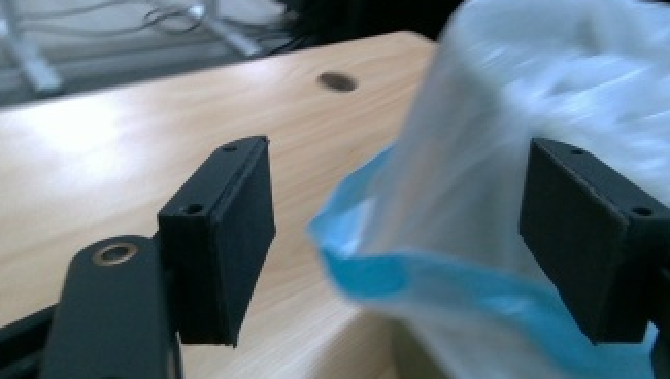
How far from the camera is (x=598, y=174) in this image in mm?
85

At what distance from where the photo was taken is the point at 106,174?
14.32 inches

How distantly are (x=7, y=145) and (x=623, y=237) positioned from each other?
42.8cm

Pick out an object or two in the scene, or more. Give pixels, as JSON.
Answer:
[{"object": "blue hem", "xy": [429, 281]}]

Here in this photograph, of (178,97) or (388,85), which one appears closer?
(178,97)

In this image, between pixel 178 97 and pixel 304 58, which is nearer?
pixel 178 97

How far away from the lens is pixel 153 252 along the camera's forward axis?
7.5 cm

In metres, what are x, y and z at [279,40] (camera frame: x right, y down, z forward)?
(-0.255, -0.697, 2.101)

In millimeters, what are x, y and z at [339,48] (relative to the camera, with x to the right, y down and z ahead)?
(7, -200, 633)

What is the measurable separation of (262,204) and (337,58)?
0.530m

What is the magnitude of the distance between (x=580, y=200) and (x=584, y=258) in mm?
11

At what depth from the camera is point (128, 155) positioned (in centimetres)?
38.3

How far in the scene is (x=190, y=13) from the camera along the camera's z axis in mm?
2111

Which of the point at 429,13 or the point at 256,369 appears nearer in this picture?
the point at 256,369

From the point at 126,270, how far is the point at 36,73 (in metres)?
1.737

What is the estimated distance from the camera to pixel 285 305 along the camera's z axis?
0.974ft

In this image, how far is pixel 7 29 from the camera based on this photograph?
1.609 meters

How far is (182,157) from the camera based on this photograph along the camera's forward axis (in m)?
0.394
